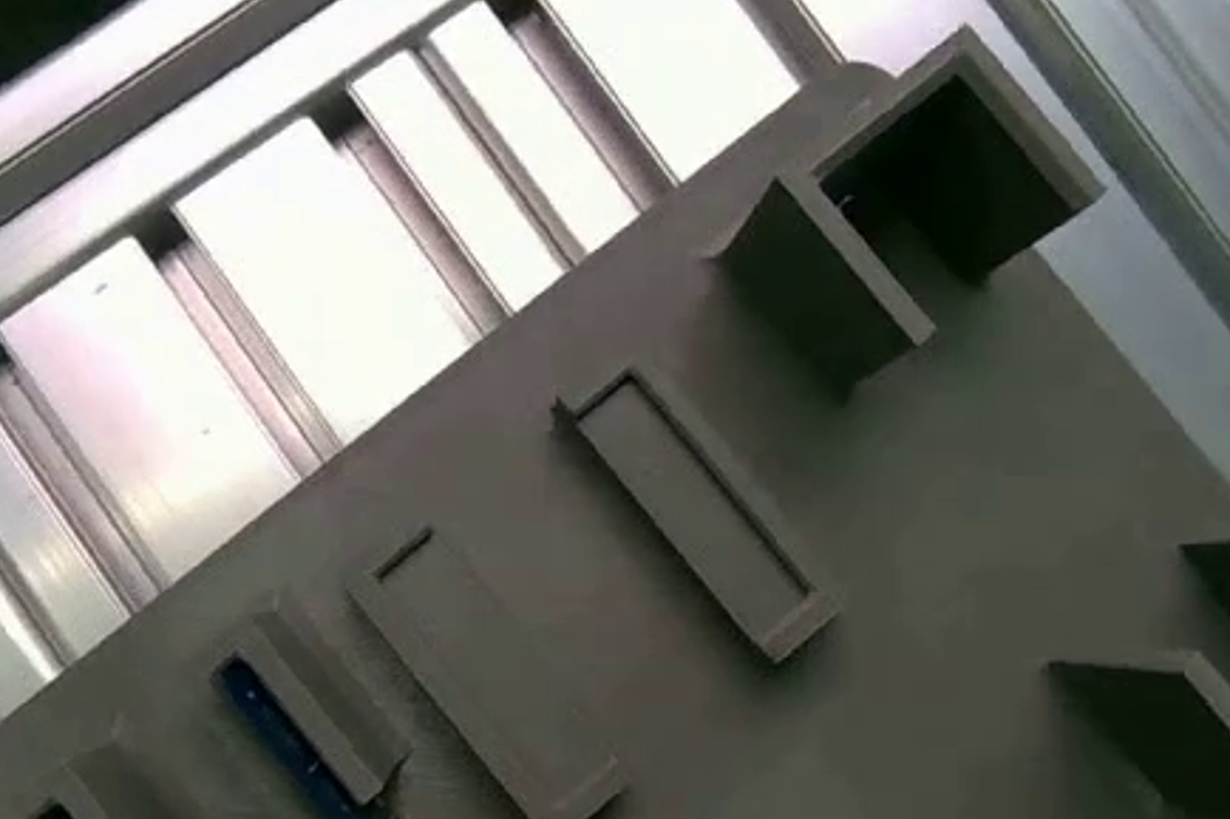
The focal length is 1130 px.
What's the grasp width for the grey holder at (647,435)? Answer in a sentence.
The real width of the grey holder at (647,435) is roughly 1.7 cm.
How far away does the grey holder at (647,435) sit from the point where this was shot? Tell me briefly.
The depth at the grey holder at (647,435) is 19.0 cm.
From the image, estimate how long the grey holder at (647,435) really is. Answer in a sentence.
Lengthwise, the grey holder at (647,435) comes in at around 5.4 cm.
